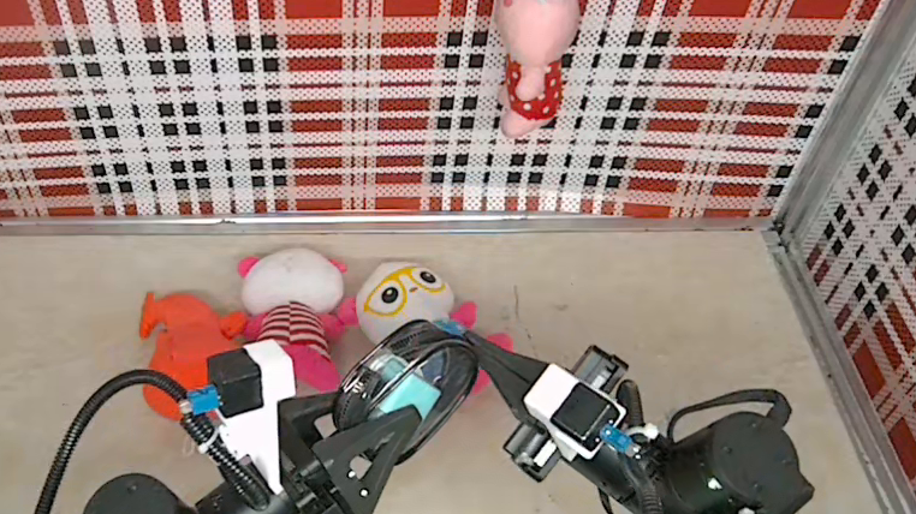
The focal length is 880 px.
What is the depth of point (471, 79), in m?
1.119
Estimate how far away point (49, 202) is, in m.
1.260
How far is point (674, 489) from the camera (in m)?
0.566
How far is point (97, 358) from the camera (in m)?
1.093
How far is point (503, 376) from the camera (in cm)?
61.5
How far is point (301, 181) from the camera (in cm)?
125.3
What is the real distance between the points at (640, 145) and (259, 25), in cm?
54.3
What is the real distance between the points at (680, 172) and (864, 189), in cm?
22.4
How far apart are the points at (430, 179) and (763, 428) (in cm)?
77.1
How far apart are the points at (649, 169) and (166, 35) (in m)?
0.678
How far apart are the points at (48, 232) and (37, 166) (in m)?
0.109
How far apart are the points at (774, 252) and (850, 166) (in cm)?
14.8
